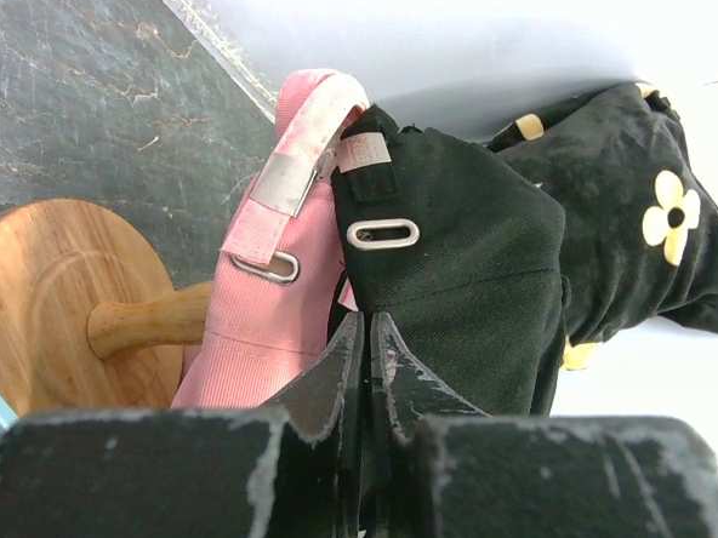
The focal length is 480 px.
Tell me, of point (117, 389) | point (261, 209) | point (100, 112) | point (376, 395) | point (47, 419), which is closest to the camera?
point (47, 419)

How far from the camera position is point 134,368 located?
0.295 meters

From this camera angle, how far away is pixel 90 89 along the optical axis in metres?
0.330

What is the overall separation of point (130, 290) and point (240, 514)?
0.302 meters

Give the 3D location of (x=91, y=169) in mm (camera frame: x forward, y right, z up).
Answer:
(318, -178, 67)

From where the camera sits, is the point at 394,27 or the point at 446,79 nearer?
the point at 394,27

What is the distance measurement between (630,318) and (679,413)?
0.588 ft

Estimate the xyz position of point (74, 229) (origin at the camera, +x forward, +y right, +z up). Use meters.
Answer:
(0.270, -0.161, 0.022)

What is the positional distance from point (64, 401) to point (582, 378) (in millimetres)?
694

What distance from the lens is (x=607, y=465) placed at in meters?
0.031

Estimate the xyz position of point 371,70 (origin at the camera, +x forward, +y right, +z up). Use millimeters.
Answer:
(598, 16, 253)

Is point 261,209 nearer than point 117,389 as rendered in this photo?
Yes

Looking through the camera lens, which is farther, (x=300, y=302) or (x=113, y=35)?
(x=113, y=35)

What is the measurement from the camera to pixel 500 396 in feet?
0.533

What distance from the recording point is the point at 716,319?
2.132 feet

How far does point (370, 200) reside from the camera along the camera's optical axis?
16.4cm

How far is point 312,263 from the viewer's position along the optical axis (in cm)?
16.8

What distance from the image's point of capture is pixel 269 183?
6.61 inches

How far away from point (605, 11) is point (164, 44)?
49.6cm

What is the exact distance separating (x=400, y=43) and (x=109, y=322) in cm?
45.4

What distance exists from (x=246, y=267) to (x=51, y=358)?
14.3cm

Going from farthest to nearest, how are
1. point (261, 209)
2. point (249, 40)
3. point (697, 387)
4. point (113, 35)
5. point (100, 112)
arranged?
point (697, 387), point (249, 40), point (113, 35), point (100, 112), point (261, 209)

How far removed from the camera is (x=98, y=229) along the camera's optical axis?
0.288 m
